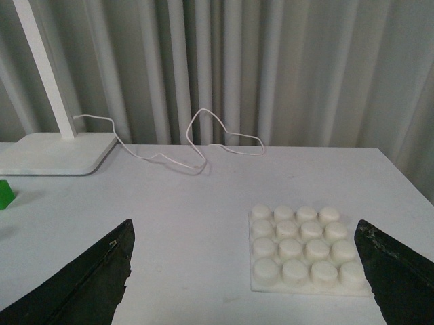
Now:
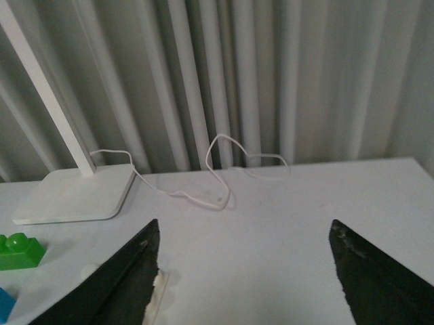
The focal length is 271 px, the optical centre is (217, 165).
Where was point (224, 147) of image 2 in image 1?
[205, 124]
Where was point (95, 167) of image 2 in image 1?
[77, 133]
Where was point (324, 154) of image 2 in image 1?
[299, 141]
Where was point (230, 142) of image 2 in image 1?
[211, 118]
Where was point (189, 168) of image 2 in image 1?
[169, 142]
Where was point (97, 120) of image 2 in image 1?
[84, 87]
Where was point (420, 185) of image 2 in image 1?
[382, 168]
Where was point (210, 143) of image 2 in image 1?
[192, 117]
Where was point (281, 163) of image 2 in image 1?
[258, 144]
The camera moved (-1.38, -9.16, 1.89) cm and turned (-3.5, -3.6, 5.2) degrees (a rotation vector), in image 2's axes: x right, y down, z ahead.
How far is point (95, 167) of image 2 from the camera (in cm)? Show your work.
Match in image 1: (77, 133)
Lens distortion: small
Corrected for the turn = (77, 133) rotated by (3.5, 3.6, -5.2) degrees = (94, 129)
Disparity in y = 129 - 167 = -38 px
Pixels from centre = 129 - 165 = -36 px
Depth = (focal length × move down - pixels from centre × move ahead) / disparity = (271 × (-9.16) - (-36) × 1.89) / (-38) = (-2482.36 - (-68.04)) / (-38) = -2414.32 / (-38) = 63.5 cm
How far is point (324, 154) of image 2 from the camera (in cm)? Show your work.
Match in image 1: (299, 141)
Lens distortion: small
Corrected for the turn = (299, 141) rotated by (3.5, 3.6, -5.2) degrees = (315, 115)
Disparity in y = 115 - 154 = -39 px
Pixels from centre = 115 - 165 = -50 px
Depth = (focal length × move down - pixels from centre × move ahead) / disparity = (271 × (-9.16) - (-50) × 1.89) / (-39) = (-2482.36 - (-94.5)) / (-39) = -2387.86 / (-39) = 61.2 cm
